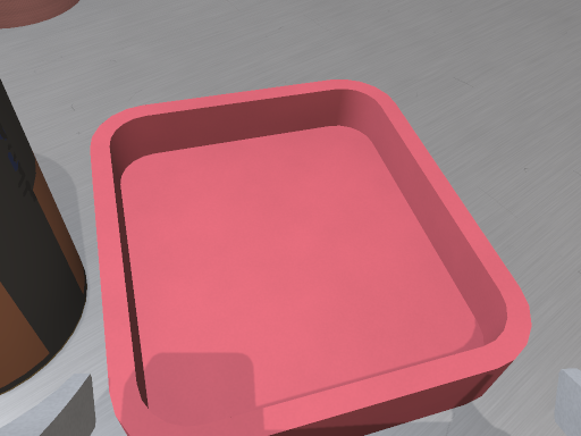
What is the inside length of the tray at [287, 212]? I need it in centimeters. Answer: 13
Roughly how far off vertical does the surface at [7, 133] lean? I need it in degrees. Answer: 0
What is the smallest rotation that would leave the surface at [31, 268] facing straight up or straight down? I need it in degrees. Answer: 90
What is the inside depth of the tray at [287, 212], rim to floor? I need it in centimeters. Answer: 2
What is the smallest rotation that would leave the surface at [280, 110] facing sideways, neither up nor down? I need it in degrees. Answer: 0
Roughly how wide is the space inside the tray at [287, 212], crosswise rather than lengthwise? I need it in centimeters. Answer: 12
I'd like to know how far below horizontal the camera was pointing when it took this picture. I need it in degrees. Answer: 50
